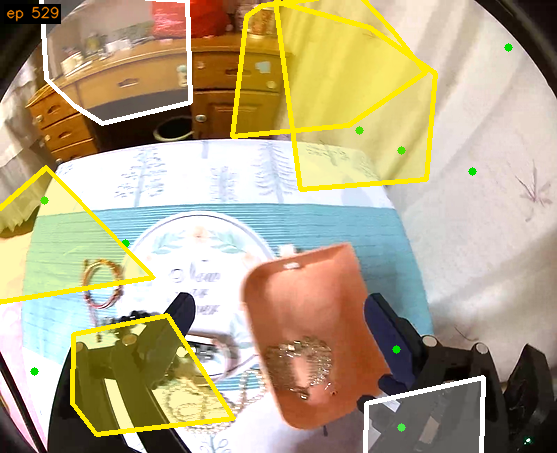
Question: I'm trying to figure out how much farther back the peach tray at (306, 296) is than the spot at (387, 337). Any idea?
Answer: about 16.5 cm

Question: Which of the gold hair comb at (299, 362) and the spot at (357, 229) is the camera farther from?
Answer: the spot at (357, 229)

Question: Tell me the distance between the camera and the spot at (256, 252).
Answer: about 25.8 cm

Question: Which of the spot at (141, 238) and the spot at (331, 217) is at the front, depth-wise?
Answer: the spot at (141, 238)

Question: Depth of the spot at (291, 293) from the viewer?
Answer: about 24.1 cm

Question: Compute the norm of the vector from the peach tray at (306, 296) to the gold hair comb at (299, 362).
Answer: about 7.8 cm

